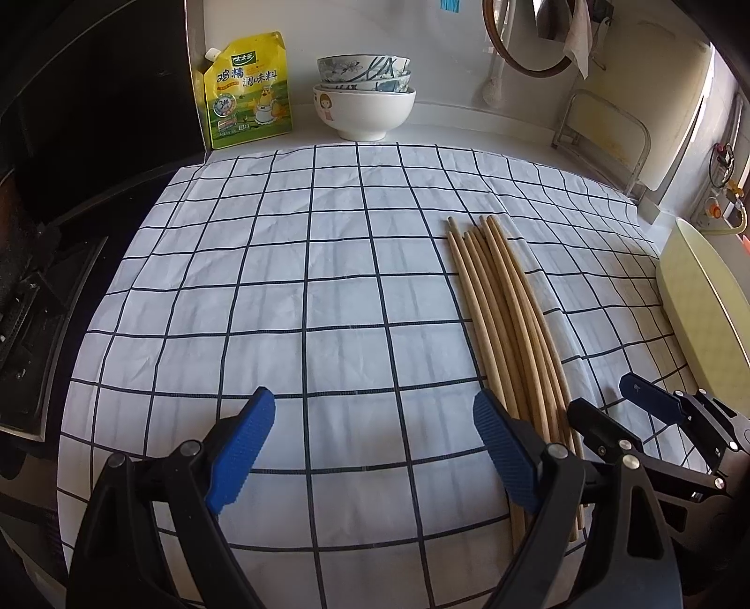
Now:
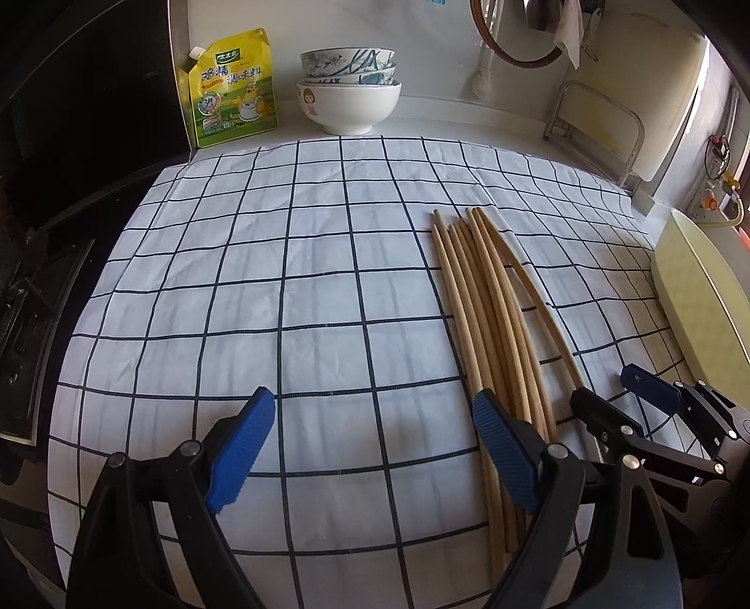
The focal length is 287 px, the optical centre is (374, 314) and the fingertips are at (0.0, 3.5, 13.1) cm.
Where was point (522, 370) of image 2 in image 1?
[538, 372]
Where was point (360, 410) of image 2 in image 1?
[384, 409]
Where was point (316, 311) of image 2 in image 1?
[339, 312]
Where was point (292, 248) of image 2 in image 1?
[314, 251]
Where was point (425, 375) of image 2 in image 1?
[445, 376]
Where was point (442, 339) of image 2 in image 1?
[461, 342]
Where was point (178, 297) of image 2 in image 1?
[198, 296]
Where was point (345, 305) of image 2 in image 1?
[367, 307]
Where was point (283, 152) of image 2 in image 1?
[300, 156]
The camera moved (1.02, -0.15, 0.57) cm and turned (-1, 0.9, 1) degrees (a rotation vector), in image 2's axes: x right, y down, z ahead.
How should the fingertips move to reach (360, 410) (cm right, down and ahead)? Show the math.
In image 1: (384, 409)
Lens distortion: small
Without the rotation = (384, 409) rotated by (1, -0.9, -1) degrees = (381, 403)
Shift in x = 381 − 360 = 21 px
Pixels from centre = 381 − 374 = 7 px
Depth = (focal length × move right − pixels from centre × move ahead) ÷ shift = (287 × 1.02 − 7 × 0.57) ÷ 21 = (292.74 − 3.99) ÷ 21 = 288.75 ÷ 21 = 13.8 cm
Right of the camera ≈ -0.7 cm
Down from the camera ≈ 4.8 cm
Offset = (right, down, depth) − fingertips = (-0.7, 4.8, 13.8) − (0.0, 3.5, 13.1) = (-0.7, 1.3, 0.7) cm
Between the fingers? maybe
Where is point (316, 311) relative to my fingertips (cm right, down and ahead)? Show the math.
In image 1: (339, 312)
Lens distortion: too large to triangulate
Depth ≈ 16.1 cm
Right of the camera = (x − centre x) × depth ÷ focal length = (316 − 374) × 16.1 ÷ 287 = -3.3 cm
Down from the camera = (y − centre y) × depth ÷ focal length = (311 − 314) × 16.1 ÷ 287 = -0.2 cm
Offset = (right, down, depth) − fingertips = (-3.3, -0.2, 16.1) − (0.0, 3.5, 13.1) = (-3.3, -3.7, 3.0) cm
Between the fingers? no
